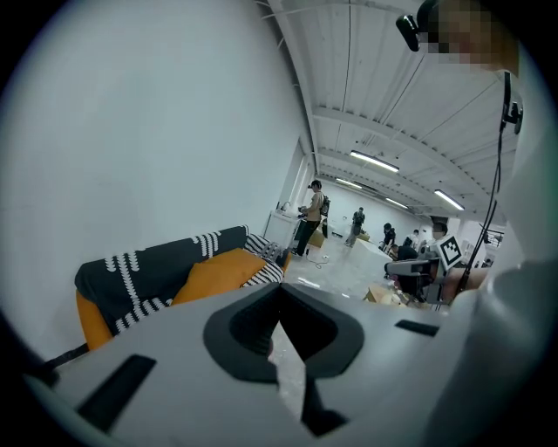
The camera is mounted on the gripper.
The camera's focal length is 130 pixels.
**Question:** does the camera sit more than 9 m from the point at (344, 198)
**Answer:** Nope

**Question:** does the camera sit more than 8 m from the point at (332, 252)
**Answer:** Nope

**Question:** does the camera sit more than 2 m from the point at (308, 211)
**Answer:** Yep

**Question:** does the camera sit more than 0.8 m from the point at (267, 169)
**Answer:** Yep

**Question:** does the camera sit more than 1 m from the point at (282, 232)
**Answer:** Yep

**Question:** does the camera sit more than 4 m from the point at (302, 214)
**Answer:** Nope

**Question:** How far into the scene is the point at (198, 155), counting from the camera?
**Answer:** 0.70 m

